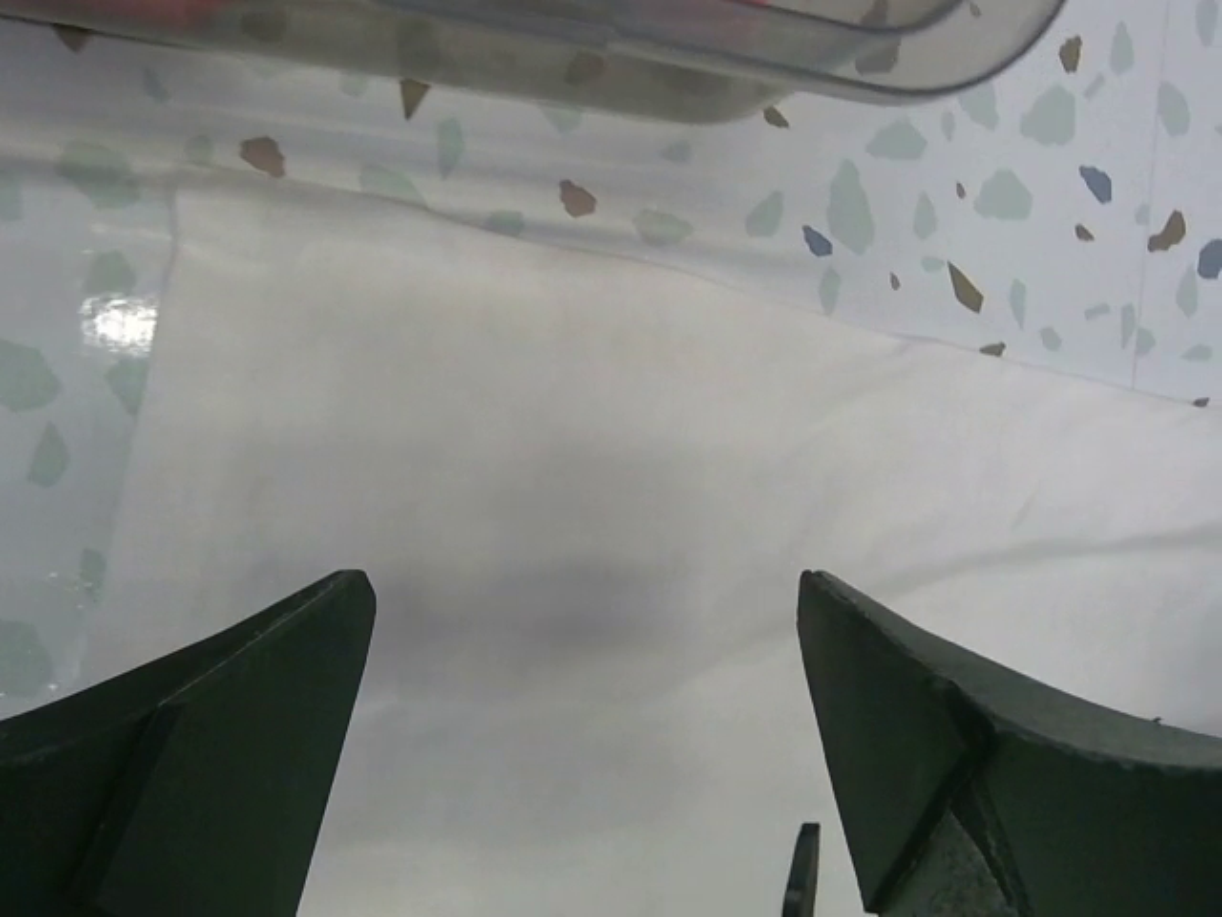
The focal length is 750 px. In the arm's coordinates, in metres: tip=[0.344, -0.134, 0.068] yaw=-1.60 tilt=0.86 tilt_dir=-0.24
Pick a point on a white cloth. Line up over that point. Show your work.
White cloth: at (583, 463)
Going straight down, the gripper lands at: (541, 552)
Error right in the picture ≈ 0.011 m
Error up in the picture ≈ 0.023 m
Picture right, in the arm's axes = (cos(yaw), sin(yaw)) = (cos(-1.60), sin(-1.60)) = (-0.029, -1.000)
Picture up, in the arm's axes = (-sin(yaw), cos(yaw)) = (1.000, -0.029)
Move = error right × picture right + error up × picture up = 0.011 × (-0.029, -1.000) + 0.023 × (1.000, -0.029) = (0.023, -0.012) m
Target = tip + move = (0.344, -0.134) + (0.023, -0.012) = (0.367, -0.146) m
Length of the move = √(0.023² + (-0.012)²) = 0.026 m
Lined up before the move (within 0.02 m)? 0.026 ≥ 0.02, so no
